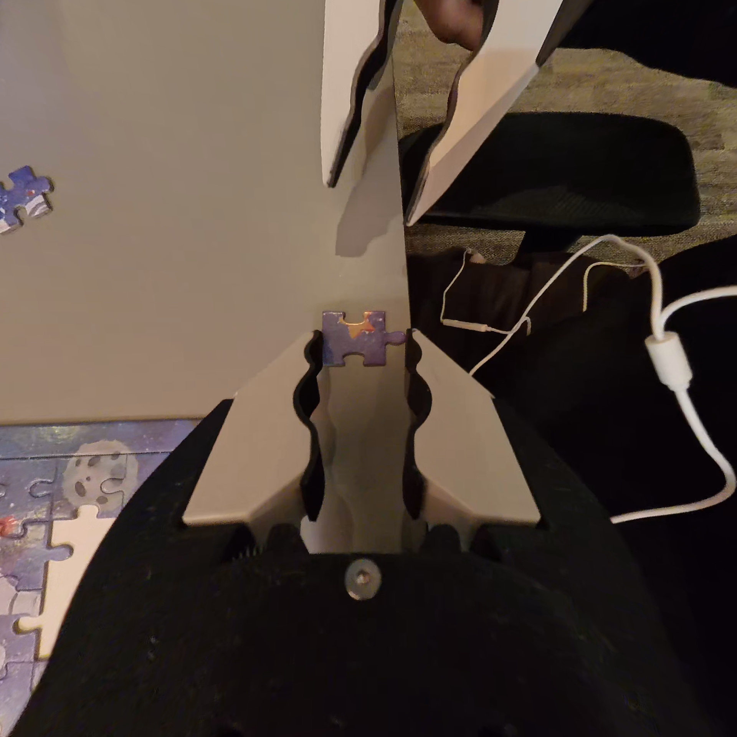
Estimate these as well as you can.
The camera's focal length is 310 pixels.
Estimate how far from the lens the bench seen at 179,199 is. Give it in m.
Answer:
Depth: 0.166 m.
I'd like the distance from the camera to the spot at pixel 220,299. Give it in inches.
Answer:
Roughly 6.2 in from the viewpoint.
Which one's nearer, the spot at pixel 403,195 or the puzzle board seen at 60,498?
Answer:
The puzzle board seen at 60,498, by the look of it.
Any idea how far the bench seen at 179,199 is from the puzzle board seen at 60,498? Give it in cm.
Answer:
That's roughly 15.7 cm.
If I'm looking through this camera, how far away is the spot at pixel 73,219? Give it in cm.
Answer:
The depth is 16.4 cm.
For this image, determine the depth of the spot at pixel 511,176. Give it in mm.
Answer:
Somewhere near 227 mm.
